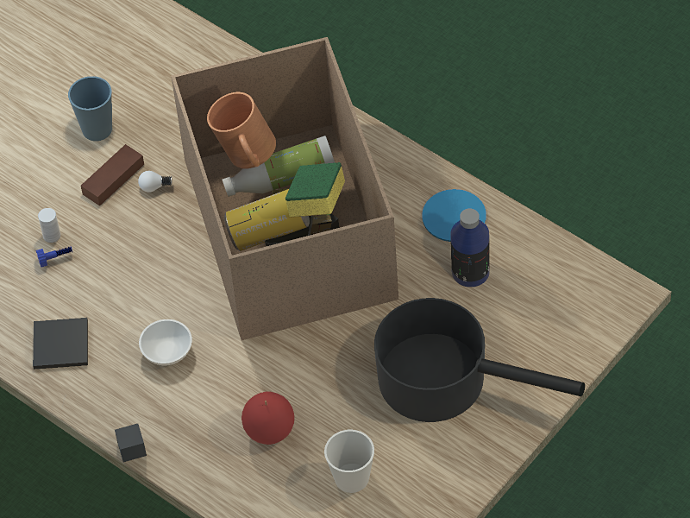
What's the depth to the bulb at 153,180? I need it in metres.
about 4.25 m
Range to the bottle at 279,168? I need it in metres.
about 4.14 m
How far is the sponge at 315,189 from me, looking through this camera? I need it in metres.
about 3.98 m
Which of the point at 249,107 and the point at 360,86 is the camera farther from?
the point at 360,86
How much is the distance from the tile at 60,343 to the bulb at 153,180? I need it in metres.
about 0.33 m
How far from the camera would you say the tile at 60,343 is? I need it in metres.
about 4.09 m
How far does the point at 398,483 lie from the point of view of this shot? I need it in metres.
about 3.92 m
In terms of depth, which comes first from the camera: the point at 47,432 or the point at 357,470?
the point at 357,470
